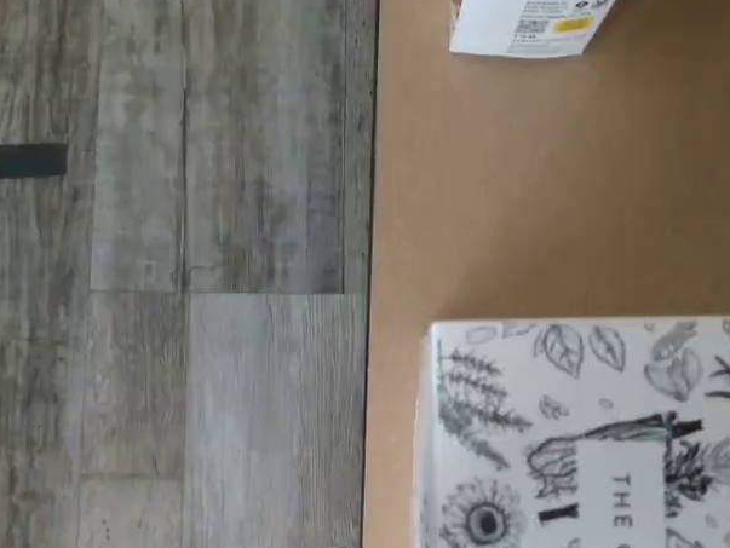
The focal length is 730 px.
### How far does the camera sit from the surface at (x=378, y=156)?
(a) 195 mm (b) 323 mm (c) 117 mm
(b)

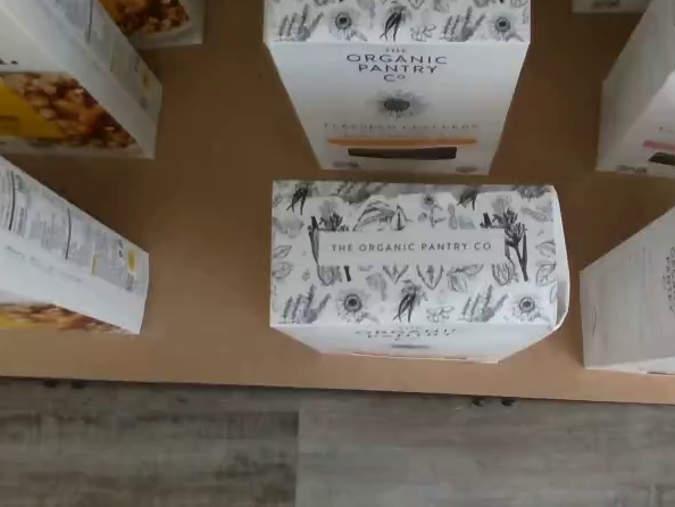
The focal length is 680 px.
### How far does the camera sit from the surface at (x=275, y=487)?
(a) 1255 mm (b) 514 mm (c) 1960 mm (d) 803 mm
(b)

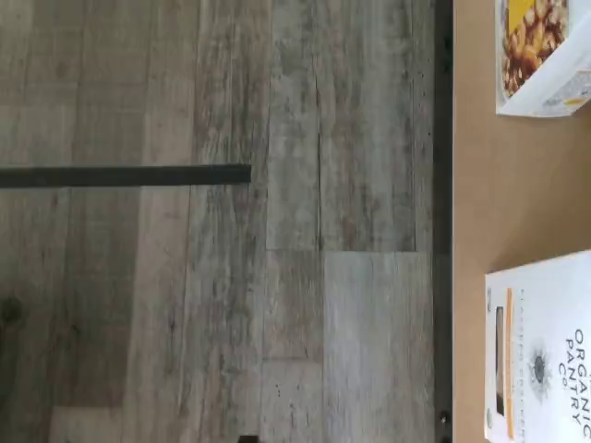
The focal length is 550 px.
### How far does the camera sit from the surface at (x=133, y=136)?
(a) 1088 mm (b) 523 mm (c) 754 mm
(b)

